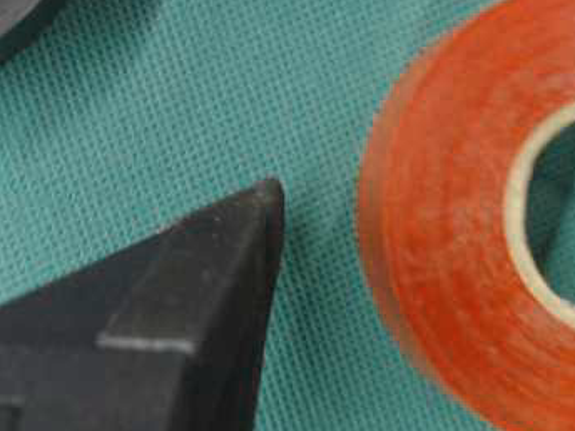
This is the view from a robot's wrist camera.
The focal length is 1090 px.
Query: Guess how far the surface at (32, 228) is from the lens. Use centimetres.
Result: Approximately 17.3 cm.
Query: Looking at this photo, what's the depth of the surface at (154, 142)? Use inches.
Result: The camera is 6.9 in from the surface at (154, 142).
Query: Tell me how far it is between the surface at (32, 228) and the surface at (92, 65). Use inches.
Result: 1.1 in
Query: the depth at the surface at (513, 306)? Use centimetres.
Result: The depth is 16.3 cm.
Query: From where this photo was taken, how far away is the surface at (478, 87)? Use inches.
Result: I'd say 6.4 in.
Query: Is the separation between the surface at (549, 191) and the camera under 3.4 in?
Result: no
